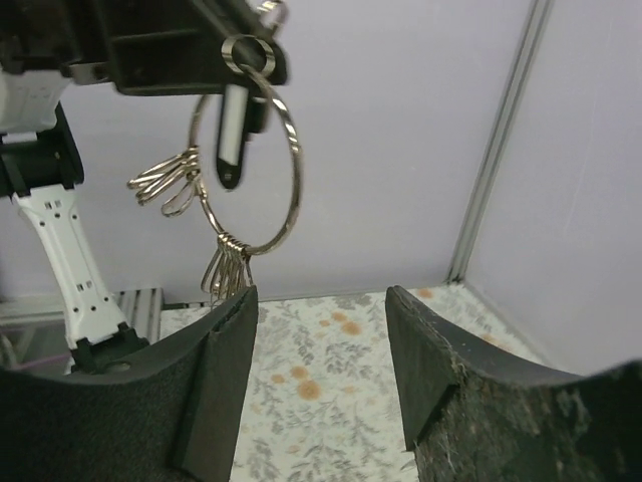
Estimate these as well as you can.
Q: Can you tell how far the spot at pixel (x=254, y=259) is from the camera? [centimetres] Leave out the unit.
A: 85.9
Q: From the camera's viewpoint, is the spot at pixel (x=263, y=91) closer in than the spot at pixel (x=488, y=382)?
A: no
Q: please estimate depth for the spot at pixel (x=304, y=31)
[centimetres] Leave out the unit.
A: 67.3
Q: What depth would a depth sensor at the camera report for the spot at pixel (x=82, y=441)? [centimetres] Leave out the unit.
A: 4.9
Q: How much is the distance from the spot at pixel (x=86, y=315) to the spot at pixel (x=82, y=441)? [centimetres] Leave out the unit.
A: 48.8
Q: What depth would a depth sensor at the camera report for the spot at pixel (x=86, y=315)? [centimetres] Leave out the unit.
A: 46.3
